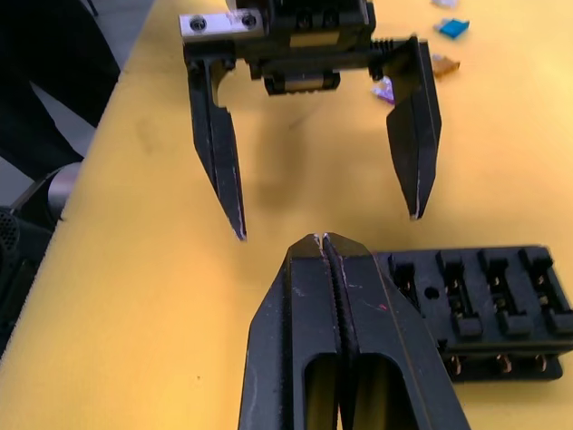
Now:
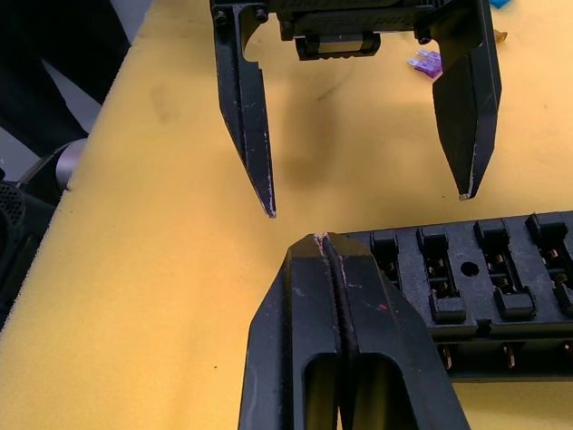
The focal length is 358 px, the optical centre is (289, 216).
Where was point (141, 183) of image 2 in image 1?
[129, 212]
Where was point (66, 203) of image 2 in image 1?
[60, 233]
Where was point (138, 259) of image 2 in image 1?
[127, 283]
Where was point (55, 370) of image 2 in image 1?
[54, 386]
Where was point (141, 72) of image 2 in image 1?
[127, 106]
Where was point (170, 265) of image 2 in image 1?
[156, 287]
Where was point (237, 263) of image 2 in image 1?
[216, 283]
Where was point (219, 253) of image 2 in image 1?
[200, 274]
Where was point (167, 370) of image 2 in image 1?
[155, 382]
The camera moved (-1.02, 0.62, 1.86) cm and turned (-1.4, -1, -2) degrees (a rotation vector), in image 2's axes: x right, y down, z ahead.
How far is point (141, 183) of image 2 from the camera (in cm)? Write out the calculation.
In image 1: (129, 212)
Lens distortion: small
Without the rotation = (129, 212) rotated by (1.4, 1, 2) degrees = (137, 198)
Shift in y = 198 - 183 = 15 px
Pixels from centre = 198 - 216 = -18 px
Depth = (focal length * move down - pixels from centre * move ahead) / shift = (358 * 0.62 - (-18) * 1.86) / 15 = (221.96 - (-33.48)) / 15 = 255.44 / 15 = 17.0 cm
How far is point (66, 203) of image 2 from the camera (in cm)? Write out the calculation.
In image 1: (60, 233)
Lens distortion: small
Without the rotation = (60, 233) rotated by (1.4, 1, 2) degrees = (69, 216)
Shift in y = 216 - 203 = 13 px
Pixels from centre = 216 - 216 = 0 px
Depth = (focal length * move down - pixels from centre * move ahead) / shift = (358 * 0.62 - 0 * 1.86) / 13 = (221.96 - 0) / 13 = 221.96 / 13 = 17.1 cm
